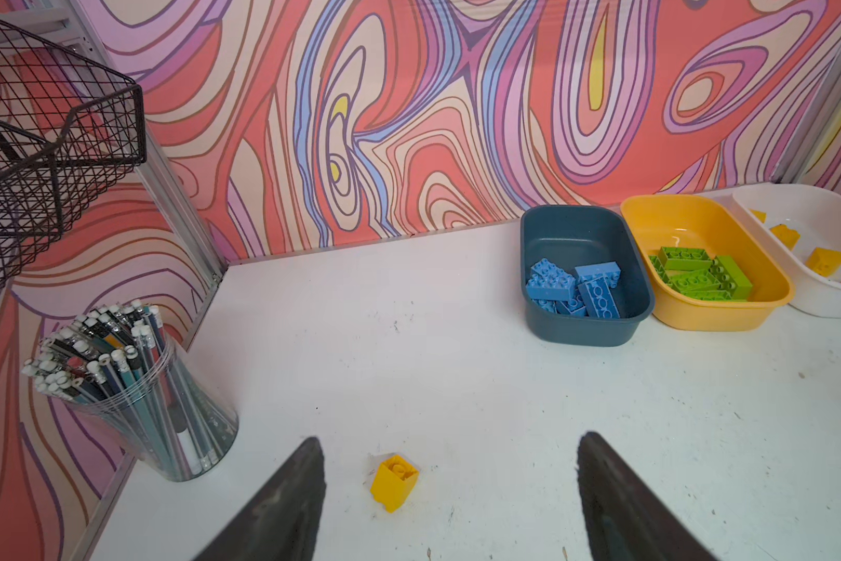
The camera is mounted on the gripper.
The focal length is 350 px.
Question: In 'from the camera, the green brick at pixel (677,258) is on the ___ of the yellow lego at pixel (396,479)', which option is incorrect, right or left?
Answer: left

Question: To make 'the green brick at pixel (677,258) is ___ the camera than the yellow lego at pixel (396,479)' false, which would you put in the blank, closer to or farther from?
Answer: closer to

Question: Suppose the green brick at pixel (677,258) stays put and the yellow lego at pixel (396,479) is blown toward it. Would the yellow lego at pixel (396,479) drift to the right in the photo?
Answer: yes

